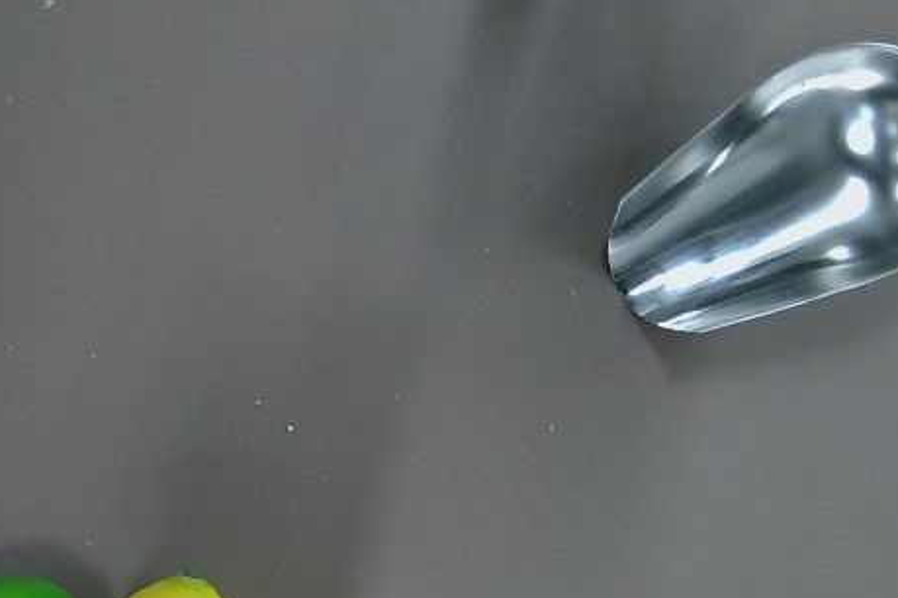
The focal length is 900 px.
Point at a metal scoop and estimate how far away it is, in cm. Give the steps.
Location: (793, 184)
Edges: (754, 89), (823, 295)
Apparent span = sqrt((823 - 754)**2 + (295 - 89)**2) = 217 px
Real span ~ 9.4 cm
Distance = focal length * real span / apparent span = 900 * 9.4 / 217 = 39.0 cm
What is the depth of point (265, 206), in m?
0.43
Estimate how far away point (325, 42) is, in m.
0.44
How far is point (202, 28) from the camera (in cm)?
44.5
